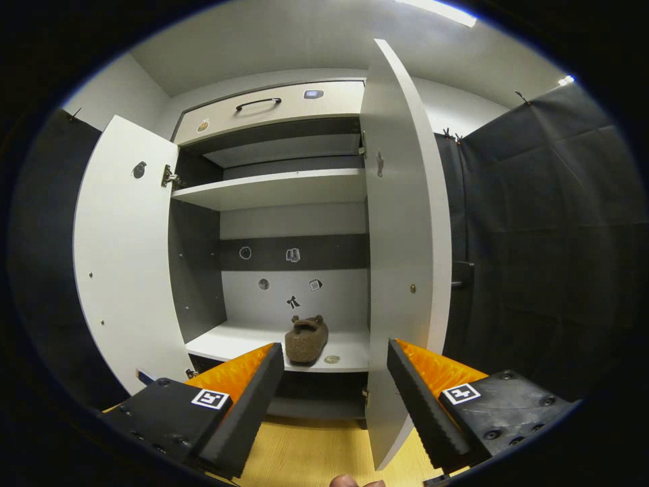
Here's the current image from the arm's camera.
How far off is the spot at pixel (215, 237) from whoever took this picture?
a: 15.0 inches b: 26.7 inches c: 47.4 inches d: 8.5 inches
b
Determine whether the spot at pixel (488, 140) is positioned at a distance of less than 20 inches from the camera.
a: Yes b: No
b
Estimate depth: the spot at pixel (307, 322).
a: 38.0 inches b: 73.2 inches c: 141.2 inches d: 19.7 inches
d
Please estimate how far the spot at pixel (387, 161) lies from the spot at pixel (488, 140).
a: 28.3 inches b: 56.3 inches c: 39.9 inches d: 79.4 inches
c
Tell me if the spot at pixel (477, 221) is beyond 16 inches from the camera.
a: Yes b: No
a
depth check: the spot at pixel (255, 300) vs the spot at pixel (387, 161), which is farther
a: the spot at pixel (387, 161) b: the spot at pixel (255, 300)
b
